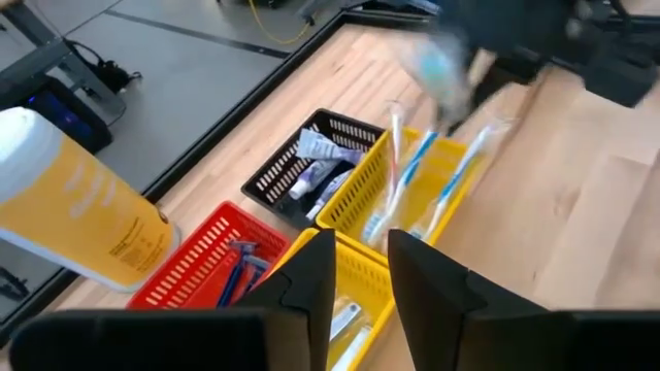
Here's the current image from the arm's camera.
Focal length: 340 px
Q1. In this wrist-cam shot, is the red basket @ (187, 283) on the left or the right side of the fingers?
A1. Left

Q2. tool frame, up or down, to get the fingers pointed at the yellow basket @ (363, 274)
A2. Down

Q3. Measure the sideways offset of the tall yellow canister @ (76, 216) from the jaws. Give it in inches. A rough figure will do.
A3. Left by 10 in

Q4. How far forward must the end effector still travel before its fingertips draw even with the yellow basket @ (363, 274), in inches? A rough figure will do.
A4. Roughly 7 in

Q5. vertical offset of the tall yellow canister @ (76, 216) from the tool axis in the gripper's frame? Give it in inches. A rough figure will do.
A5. Down by 3 in

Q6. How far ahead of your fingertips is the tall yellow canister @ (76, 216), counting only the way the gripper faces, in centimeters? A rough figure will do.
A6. Roughly 19 cm

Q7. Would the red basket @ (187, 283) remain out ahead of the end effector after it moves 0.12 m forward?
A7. Yes

